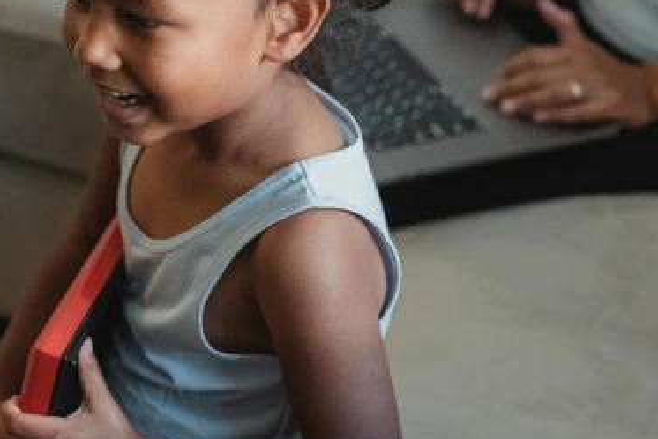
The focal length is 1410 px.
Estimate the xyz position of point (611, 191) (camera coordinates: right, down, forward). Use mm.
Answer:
(249, -25, 1238)

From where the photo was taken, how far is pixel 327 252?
2.58 feet

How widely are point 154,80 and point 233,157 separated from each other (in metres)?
0.11

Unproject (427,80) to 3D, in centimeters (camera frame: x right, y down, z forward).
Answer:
(9, -12, 123)

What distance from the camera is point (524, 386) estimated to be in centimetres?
101

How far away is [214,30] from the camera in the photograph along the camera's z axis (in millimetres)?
757

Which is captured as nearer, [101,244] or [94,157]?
[101,244]

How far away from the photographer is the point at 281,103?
85 centimetres

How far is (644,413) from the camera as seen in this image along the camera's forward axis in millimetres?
996

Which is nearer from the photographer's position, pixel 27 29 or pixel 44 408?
pixel 44 408

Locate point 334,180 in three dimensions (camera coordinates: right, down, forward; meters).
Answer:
(0.00, -0.02, 0.81)

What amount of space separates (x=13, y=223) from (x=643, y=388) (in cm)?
79

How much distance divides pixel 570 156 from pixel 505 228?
10cm

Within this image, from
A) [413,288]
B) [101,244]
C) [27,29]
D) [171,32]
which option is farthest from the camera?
[27,29]

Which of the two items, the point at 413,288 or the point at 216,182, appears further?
the point at 413,288

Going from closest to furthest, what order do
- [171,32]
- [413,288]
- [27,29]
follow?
1. [171,32]
2. [413,288]
3. [27,29]

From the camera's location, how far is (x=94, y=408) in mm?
816

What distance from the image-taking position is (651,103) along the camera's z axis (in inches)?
47.9

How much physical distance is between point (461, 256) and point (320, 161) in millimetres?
340

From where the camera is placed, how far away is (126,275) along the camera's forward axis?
90cm

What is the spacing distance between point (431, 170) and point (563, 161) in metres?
0.14

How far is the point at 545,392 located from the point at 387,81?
1.12ft

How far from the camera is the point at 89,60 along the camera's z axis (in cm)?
76
